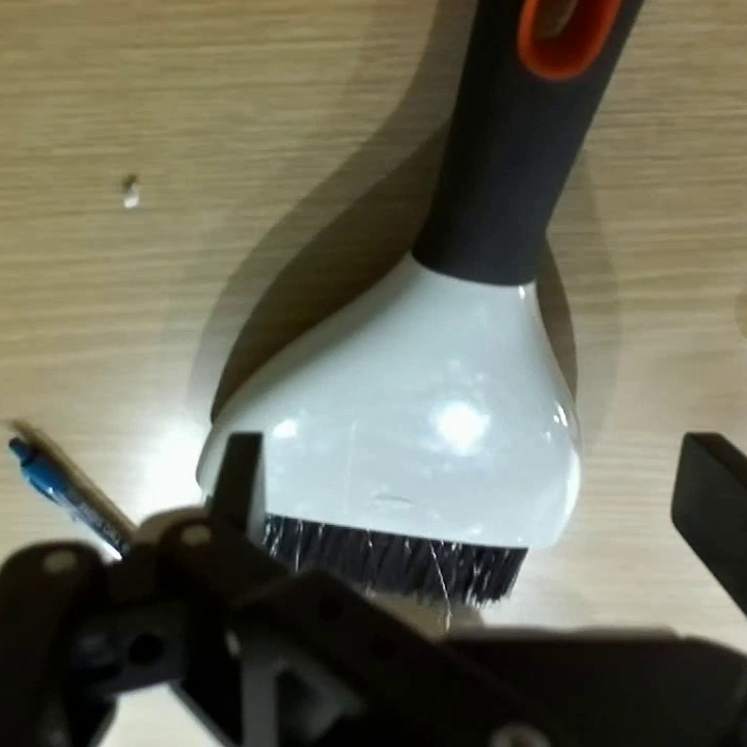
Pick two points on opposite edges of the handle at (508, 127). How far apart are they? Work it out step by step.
Physical span ~ 3.2 cm
Endpoints: (453, 113), (579, 147)
Apparent span = sqrt((579 - 453)**2 + (147 - 113)**2) = 131 px
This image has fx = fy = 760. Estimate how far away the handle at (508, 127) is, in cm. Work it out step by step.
Depth = focal length * physical span / apparent span = 760 * 3.2 / 131 = 18.6 cm
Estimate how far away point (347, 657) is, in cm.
8.3
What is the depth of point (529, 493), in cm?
26.0
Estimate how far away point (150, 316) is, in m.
0.267
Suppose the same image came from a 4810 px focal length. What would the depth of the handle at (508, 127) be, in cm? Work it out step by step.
Depth = focal length * physical span / apparent span = 4810 * 3.2 / 131 = 117.5 cm
